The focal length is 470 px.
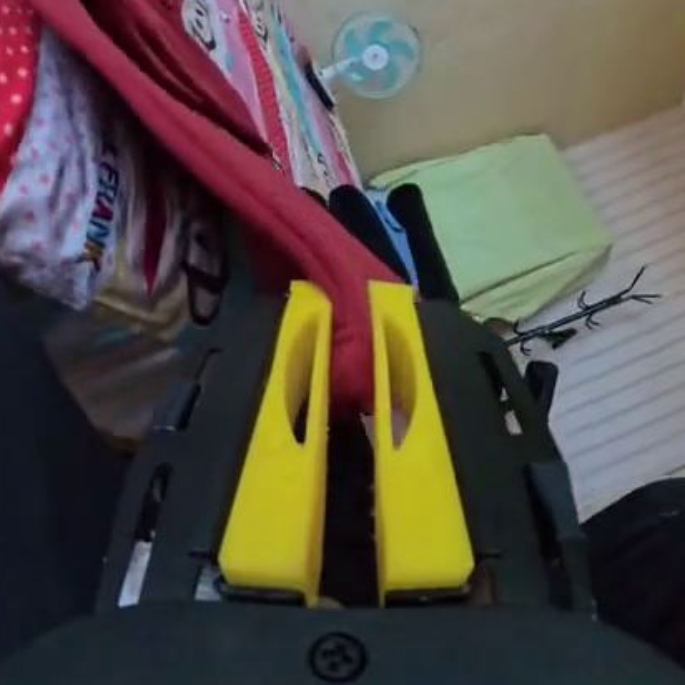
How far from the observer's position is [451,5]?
163.1 centimetres

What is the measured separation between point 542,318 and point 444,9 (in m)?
1.68

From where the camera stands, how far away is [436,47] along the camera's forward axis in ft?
5.99

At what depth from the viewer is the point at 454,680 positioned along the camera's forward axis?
48 millimetres

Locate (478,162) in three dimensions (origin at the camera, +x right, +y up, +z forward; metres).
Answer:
(0.773, 1.018, 2.467)

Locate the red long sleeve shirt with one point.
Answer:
(120, 35)

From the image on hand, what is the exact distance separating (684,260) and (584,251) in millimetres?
753

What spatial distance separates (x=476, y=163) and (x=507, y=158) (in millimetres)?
192

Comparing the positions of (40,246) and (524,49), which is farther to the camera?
(524,49)

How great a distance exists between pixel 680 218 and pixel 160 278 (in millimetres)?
3059

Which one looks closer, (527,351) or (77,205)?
(77,205)

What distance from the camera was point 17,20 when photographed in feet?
0.80

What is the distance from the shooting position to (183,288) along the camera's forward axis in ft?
1.41

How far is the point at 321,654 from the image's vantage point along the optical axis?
0.05m

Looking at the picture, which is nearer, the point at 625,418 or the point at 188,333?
the point at 188,333

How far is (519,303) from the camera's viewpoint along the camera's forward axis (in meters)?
2.41

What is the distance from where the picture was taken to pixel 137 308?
38.8 centimetres

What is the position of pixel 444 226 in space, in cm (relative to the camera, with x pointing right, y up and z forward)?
(54.7, 61.2, 241.2)
